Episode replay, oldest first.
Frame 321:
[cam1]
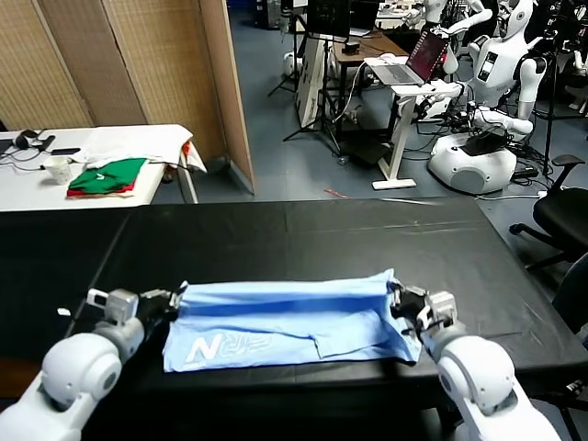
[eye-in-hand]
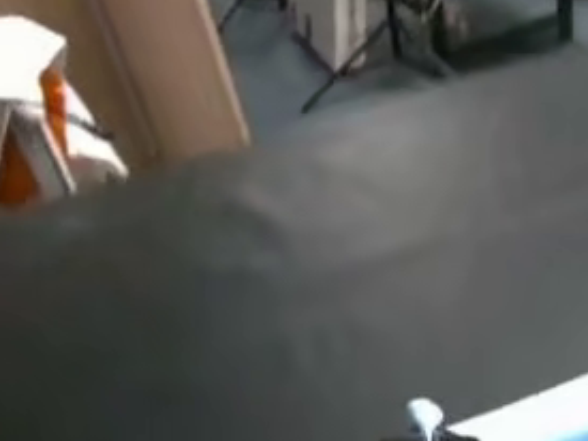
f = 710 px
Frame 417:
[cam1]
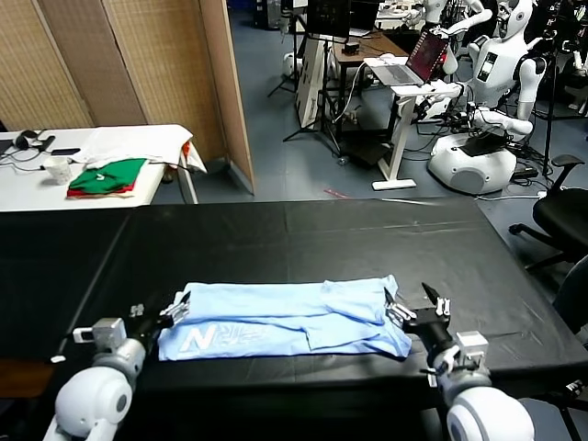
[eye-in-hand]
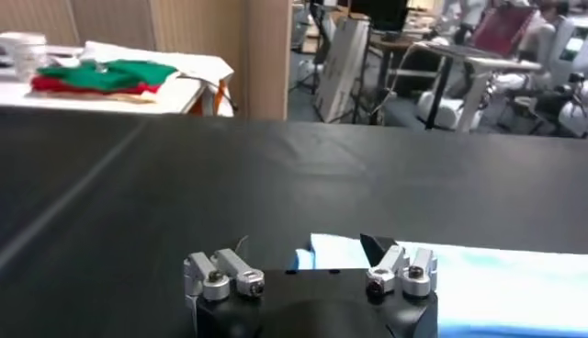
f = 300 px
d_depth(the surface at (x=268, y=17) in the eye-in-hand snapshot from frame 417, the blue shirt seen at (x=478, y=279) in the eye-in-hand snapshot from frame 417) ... 116.5 cm
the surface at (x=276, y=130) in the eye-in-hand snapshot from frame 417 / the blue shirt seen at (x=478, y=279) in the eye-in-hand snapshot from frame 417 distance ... 36.2 cm
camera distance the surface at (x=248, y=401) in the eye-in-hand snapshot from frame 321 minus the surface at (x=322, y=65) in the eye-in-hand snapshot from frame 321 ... -242.7 cm
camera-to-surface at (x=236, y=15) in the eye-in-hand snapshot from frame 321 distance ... 347.4 cm
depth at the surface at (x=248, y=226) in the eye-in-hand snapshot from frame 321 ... 46.8 cm
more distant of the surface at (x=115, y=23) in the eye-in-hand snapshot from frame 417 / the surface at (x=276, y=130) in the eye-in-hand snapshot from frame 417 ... the surface at (x=115, y=23) in the eye-in-hand snapshot from frame 417
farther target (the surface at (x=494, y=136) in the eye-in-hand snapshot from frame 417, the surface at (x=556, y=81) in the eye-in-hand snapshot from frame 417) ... the surface at (x=556, y=81) in the eye-in-hand snapshot from frame 417
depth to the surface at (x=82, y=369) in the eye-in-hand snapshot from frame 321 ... 39.4 cm
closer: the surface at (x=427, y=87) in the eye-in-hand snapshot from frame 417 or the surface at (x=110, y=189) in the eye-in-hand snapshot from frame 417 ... the surface at (x=110, y=189) in the eye-in-hand snapshot from frame 417
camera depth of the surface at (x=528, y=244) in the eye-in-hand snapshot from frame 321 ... 38.6 cm
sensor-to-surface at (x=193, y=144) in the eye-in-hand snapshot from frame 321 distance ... 175.3 cm
